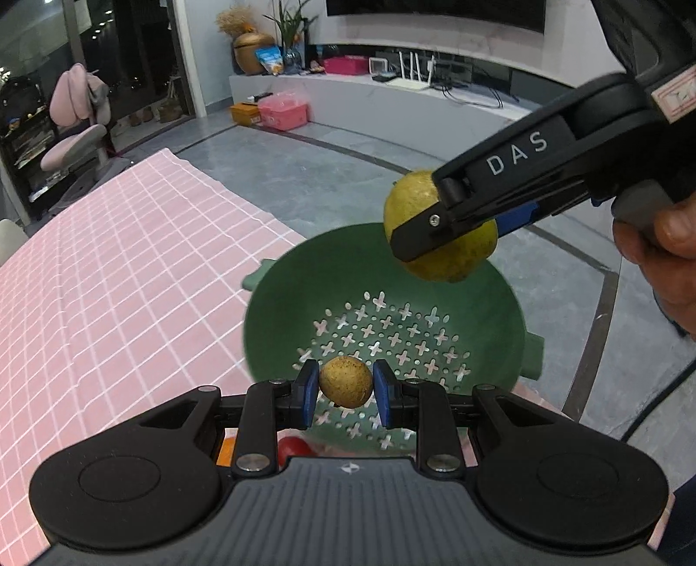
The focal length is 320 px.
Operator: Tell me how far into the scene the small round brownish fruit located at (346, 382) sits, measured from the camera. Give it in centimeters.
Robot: Around 13.2 cm
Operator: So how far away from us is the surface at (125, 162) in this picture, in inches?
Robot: Around 61.8 in
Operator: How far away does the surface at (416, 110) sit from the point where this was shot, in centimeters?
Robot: Around 133.1 cm
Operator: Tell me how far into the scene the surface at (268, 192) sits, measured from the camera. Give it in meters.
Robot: Around 1.284 m
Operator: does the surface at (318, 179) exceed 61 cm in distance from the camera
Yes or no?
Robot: Yes
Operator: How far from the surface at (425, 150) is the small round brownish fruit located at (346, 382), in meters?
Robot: Around 1.545 m
